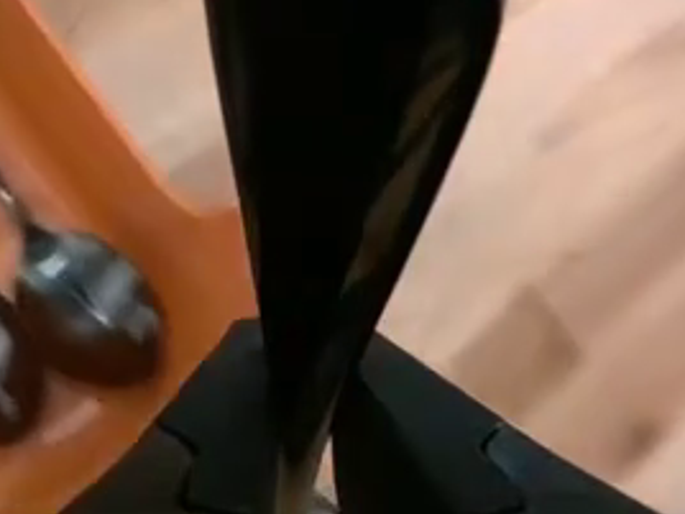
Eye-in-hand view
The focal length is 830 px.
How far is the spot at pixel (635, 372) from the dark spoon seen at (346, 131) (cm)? 32.1 centimetres
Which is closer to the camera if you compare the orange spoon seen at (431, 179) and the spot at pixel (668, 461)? I don't see any orange spoon in this image.
